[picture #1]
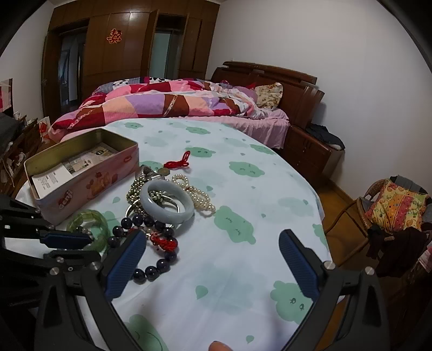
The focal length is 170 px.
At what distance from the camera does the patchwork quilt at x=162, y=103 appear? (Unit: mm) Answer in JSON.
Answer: {"result_mm": 934}
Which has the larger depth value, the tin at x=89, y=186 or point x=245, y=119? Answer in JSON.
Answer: {"result": "point x=245, y=119"}
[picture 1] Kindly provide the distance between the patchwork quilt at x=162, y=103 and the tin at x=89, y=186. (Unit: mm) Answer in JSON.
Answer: {"result_mm": 919}
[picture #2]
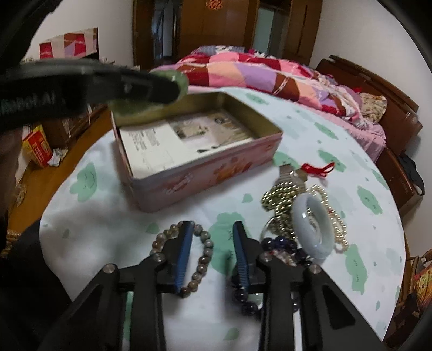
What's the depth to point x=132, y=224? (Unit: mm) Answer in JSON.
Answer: {"result_mm": 140}
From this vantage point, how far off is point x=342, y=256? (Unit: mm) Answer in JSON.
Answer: {"result_mm": 133}
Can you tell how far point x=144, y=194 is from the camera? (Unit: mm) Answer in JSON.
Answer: {"result_mm": 130}
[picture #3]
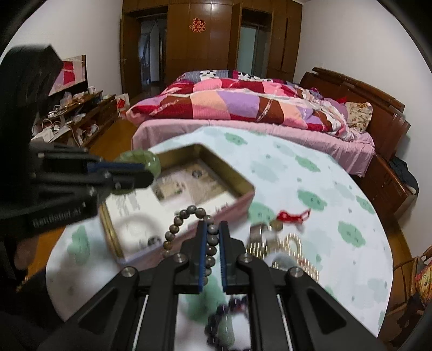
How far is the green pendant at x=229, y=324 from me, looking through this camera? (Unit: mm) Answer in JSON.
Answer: {"result_mm": 129}
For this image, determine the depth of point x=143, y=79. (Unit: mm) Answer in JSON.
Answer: {"result_mm": 3490}
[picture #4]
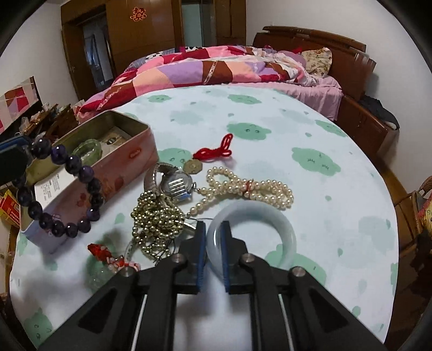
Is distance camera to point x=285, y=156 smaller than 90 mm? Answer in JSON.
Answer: {"result": false}
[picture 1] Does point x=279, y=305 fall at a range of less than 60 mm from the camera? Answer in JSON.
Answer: {"result": false}
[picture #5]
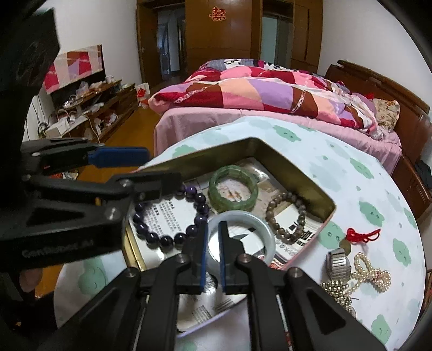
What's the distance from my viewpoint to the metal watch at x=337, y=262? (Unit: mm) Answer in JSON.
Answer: {"result_mm": 114}
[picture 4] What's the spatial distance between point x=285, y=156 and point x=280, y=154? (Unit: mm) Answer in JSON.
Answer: {"result_mm": 7}
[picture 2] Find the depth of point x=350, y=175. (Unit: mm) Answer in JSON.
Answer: {"result_mm": 225}
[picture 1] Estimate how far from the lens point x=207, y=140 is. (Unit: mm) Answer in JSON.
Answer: {"result_mm": 407}
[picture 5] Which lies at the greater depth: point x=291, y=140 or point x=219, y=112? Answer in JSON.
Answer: {"result": "point x=219, y=112"}
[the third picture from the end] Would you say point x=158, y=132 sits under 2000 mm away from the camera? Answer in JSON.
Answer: {"result": true}
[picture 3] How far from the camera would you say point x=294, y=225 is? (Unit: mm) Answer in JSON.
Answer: {"result_mm": 233}
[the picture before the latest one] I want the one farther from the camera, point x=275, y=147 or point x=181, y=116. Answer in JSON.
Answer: {"result": "point x=181, y=116"}
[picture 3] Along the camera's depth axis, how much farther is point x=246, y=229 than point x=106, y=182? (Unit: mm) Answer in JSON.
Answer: {"result_mm": 124}
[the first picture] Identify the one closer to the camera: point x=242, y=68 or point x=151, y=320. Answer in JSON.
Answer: {"result": "point x=151, y=320"}
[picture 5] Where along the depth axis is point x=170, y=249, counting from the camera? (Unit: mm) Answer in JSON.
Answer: {"result_mm": 147}
